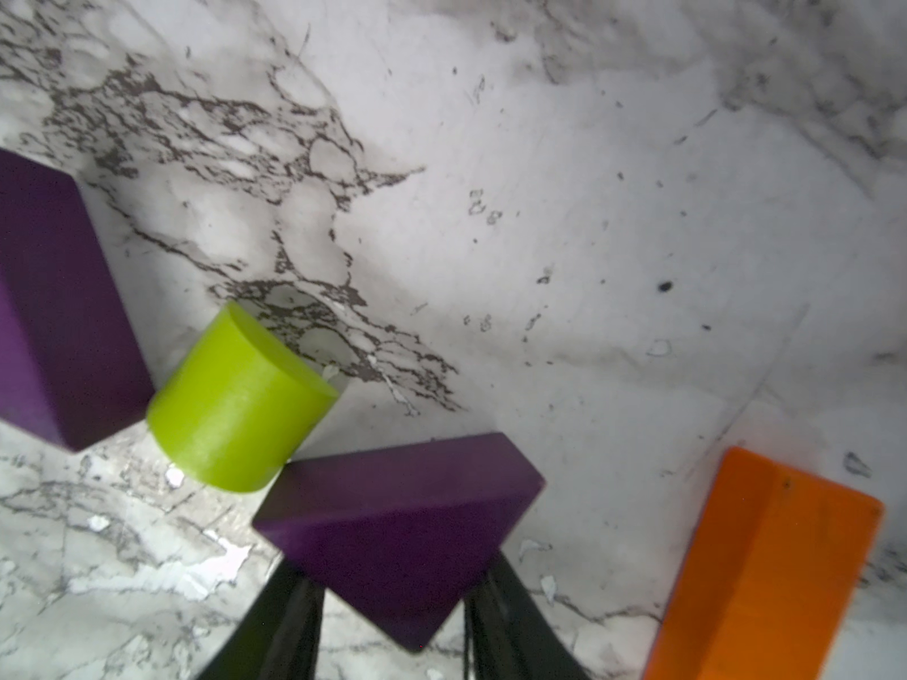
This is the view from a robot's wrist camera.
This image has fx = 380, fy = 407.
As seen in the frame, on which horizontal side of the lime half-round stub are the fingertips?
Right.

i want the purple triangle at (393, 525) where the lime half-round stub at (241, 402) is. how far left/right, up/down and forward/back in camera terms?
3.3cm to the left, 1.9cm up, 1.2cm forward.

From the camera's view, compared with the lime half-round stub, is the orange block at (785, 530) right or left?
Right.

